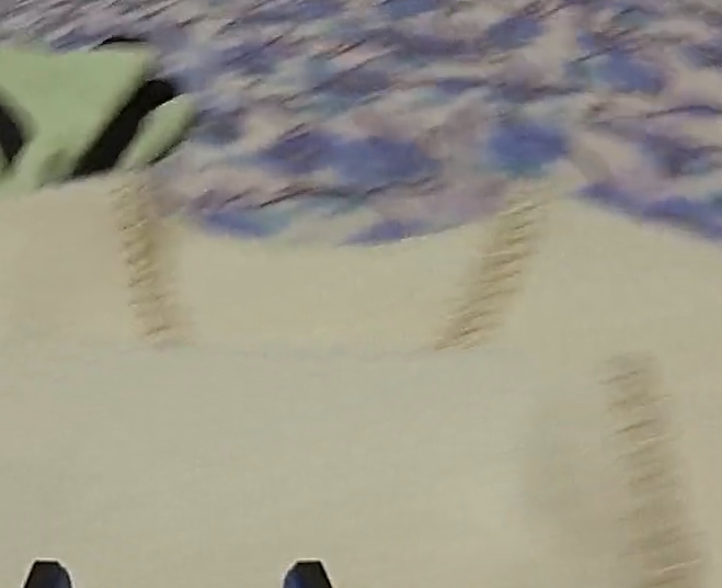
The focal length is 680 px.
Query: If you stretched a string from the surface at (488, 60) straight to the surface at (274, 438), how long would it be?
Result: Looks like 307 mm.
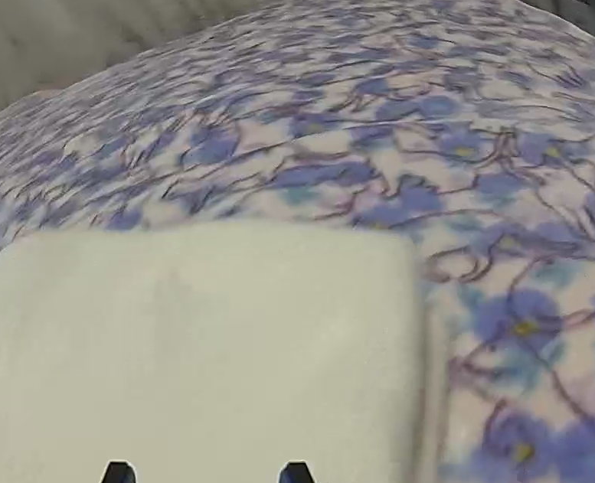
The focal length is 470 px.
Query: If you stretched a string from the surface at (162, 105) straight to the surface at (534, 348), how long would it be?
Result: Looks like 573 mm.
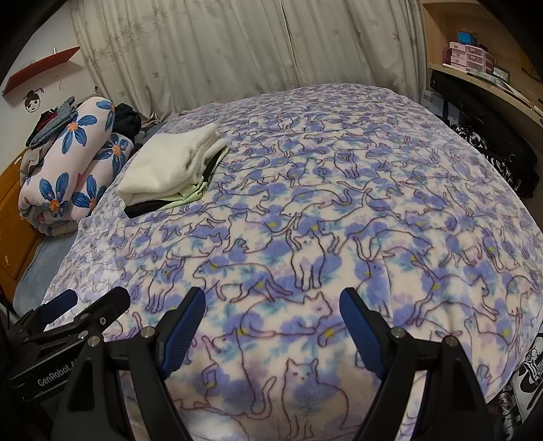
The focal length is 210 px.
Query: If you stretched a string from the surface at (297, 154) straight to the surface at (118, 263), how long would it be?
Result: Looks like 513 mm.
